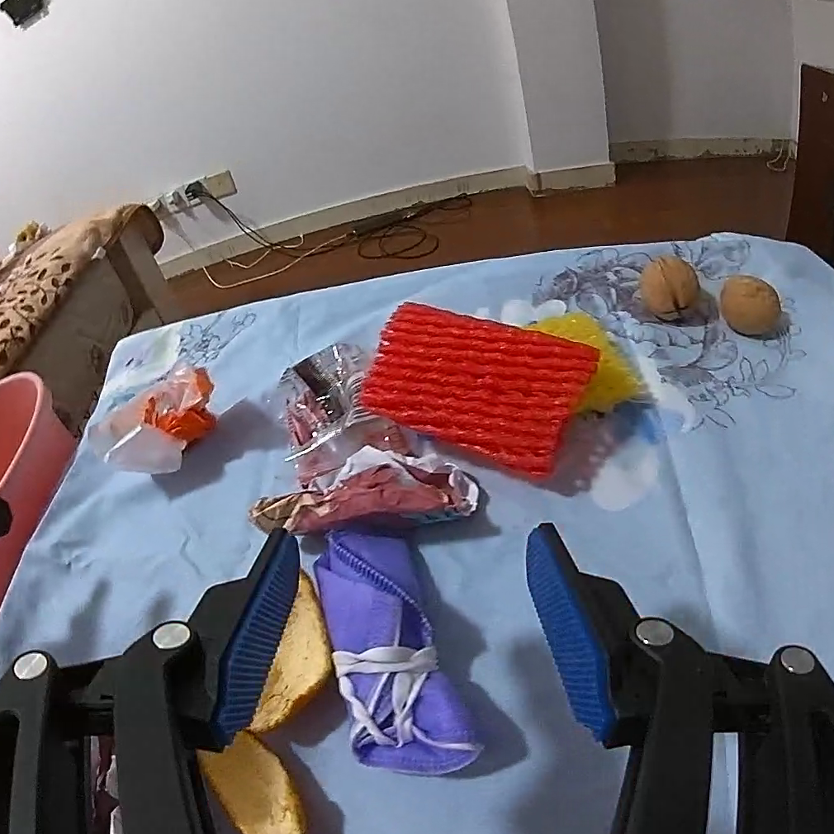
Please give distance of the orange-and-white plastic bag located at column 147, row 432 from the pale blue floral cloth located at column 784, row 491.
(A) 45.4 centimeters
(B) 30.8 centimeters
B
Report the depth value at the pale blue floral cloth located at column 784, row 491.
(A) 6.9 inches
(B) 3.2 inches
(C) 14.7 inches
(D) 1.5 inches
A
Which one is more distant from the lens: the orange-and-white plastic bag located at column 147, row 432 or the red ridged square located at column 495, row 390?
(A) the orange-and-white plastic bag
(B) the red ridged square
A
